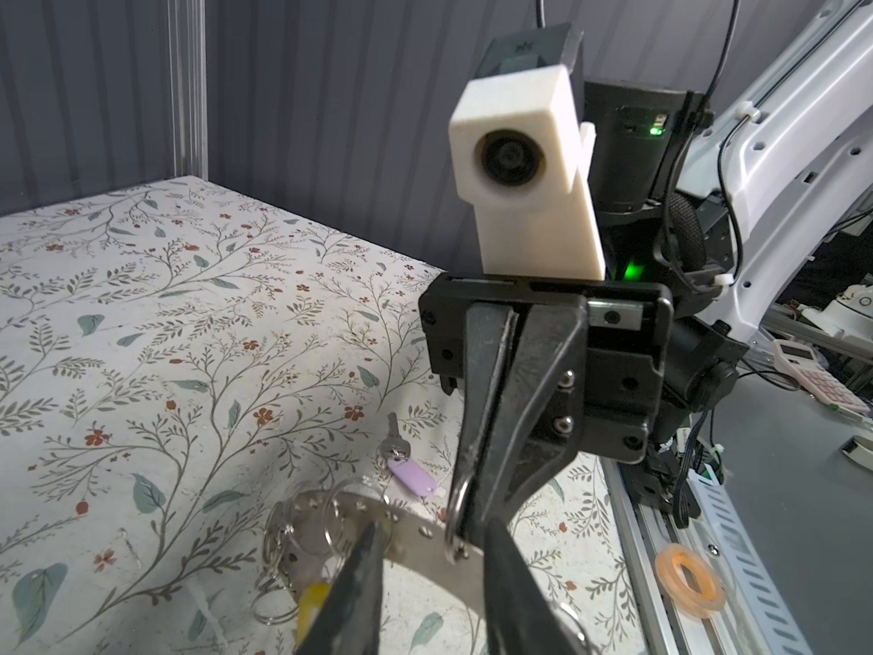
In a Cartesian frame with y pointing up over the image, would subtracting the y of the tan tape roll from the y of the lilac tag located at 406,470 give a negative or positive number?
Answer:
positive
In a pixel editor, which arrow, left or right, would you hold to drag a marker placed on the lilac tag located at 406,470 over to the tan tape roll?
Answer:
right
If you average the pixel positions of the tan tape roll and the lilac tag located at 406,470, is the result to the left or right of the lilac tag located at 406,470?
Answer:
right
